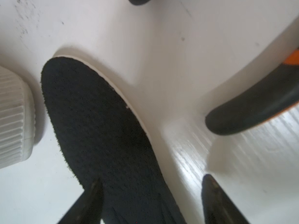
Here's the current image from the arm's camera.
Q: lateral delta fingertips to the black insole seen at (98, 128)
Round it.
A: 4 cm left.
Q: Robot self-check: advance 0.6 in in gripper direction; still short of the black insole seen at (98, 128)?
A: yep
